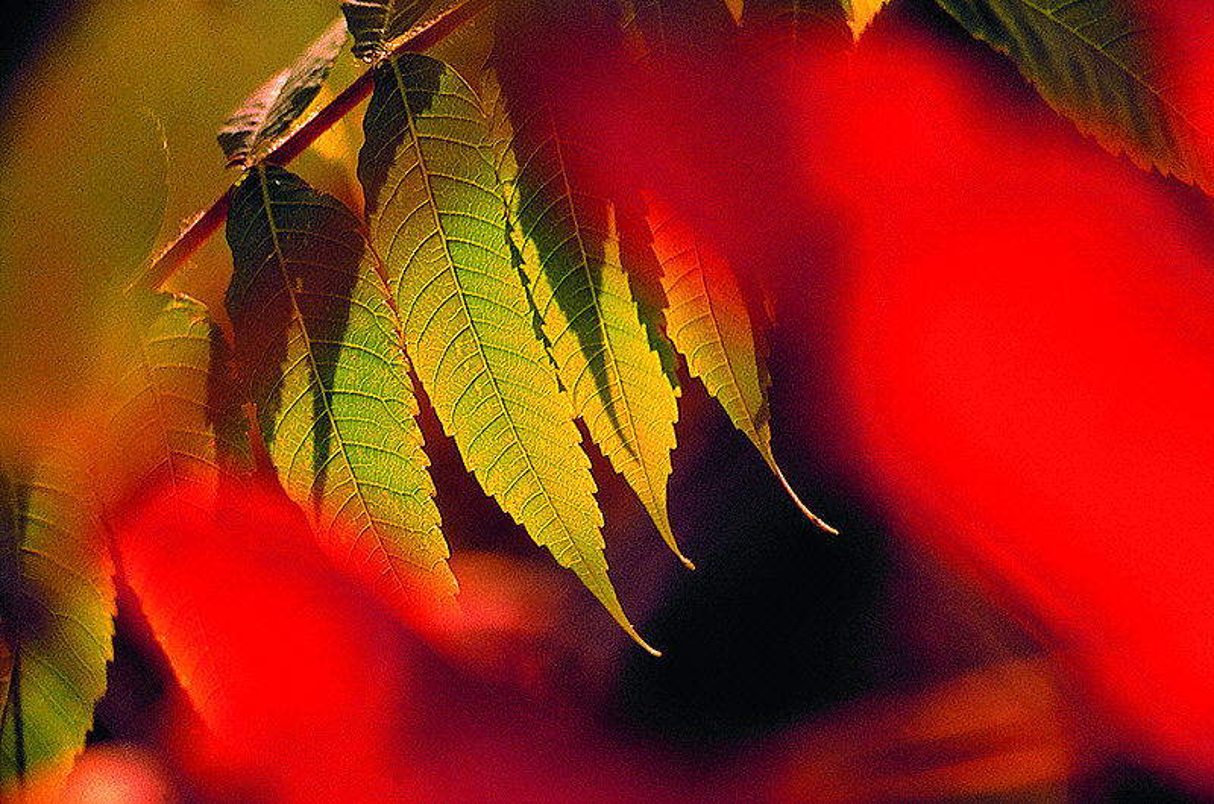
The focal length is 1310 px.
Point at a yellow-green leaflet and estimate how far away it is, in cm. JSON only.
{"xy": [472, 310], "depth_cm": 19.9}
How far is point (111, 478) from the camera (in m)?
0.21
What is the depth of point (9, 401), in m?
0.22
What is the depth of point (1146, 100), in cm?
18.9
